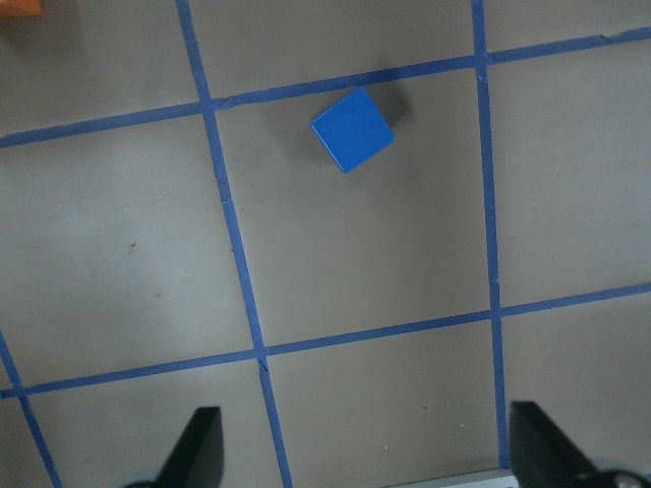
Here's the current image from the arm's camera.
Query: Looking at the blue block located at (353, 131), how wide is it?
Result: The width of the blue block located at (353, 131) is 5 centimeters.
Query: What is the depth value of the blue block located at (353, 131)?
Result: The blue block located at (353, 131) has a depth from the camera of 37 centimeters.
